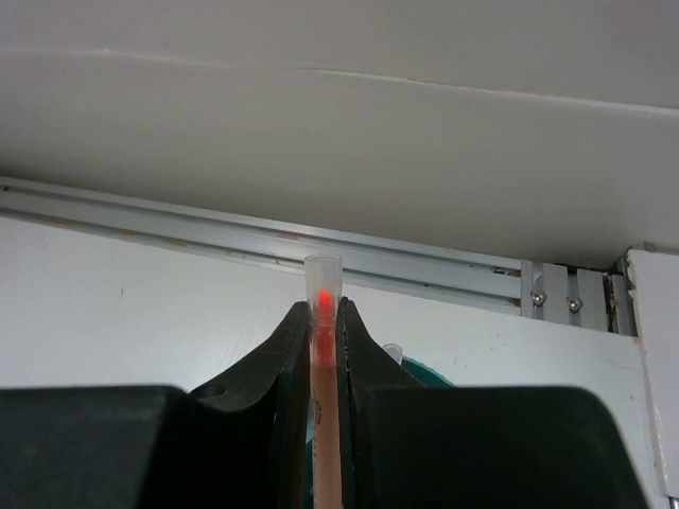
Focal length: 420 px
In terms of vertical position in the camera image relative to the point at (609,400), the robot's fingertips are further up.
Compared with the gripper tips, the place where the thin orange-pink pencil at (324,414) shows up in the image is lower.
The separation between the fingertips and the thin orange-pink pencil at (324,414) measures 3.4 cm.
